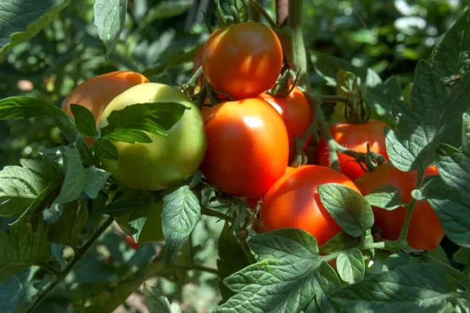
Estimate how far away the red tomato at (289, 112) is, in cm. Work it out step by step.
Edges: (263, 93), (293, 142)
Physical size ≈ 6.0 cm
Apparent size = √((293 − 263)² + (142 − 93)²) = 57 px
Focal length ≈ 600 px
Distance from the camera = focal length × physical size ÷ apparent size = 600 × 6.0 ÷ 57 = 63.2 cm
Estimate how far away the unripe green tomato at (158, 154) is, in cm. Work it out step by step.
Edges: (151, 82), (151, 190)
Physical size ≈ 8.8 cm
Apparent size = 190 − 82 = 108 px
Distance from the camera = focal length × physical size ÷ apparent size = 600 × 8.8 ÷ 108 = 48.9 cm
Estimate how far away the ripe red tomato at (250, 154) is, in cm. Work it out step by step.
Edges: (247, 98), (247, 197)
Physical size ≈ 8.9 cm
Apparent size = 197 − 98 = 99 px
Distance from the camera = focal length × physical size ÷ apparent size = 600 × 8.9 ÷ 99 = 53.9 cm
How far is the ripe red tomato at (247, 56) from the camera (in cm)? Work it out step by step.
Edges: (201, 62), (283, 62)
Physical size ≈ 7.6 cm
Apparent size = 283 − 201 = 82 px
Distance from the camera = focal length × physical size ÷ apparent size = 600 × 7.6 ÷ 82 = 55.6 cm
